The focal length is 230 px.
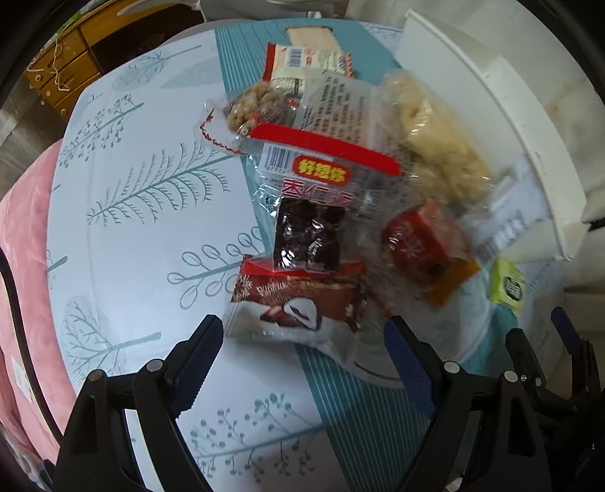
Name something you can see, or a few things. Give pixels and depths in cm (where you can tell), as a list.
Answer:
- brown chocolate-pie packet [299,307]: 13.0 cm
- leaf-print cloth [144,182]: 14.7 cm
- dark date packet [308,238]: 12.9 cm
- red packet [424,242]: 11.7 cm
- pink cushion [23,242]

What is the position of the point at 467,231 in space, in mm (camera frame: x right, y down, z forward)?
(111, -17, 127)

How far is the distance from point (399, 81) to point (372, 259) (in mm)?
123

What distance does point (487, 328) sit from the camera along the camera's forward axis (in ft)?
0.53

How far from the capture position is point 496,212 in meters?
0.11

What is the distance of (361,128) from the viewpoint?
12.1 centimetres

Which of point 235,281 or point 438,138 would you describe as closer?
point 438,138

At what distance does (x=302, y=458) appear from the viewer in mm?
127

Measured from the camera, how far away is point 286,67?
15.6cm

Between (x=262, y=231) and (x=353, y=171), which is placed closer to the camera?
(x=353, y=171)

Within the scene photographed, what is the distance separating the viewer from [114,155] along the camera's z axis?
148 mm

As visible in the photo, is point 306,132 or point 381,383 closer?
point 306,132

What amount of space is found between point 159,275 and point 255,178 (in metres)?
0.10

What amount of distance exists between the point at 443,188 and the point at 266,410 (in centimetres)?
18.9

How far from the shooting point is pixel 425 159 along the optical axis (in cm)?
12.3

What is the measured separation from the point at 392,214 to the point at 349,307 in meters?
0.06

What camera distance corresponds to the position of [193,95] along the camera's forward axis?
0.17 meters

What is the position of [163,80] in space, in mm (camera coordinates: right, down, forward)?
(-151, -193, 166)
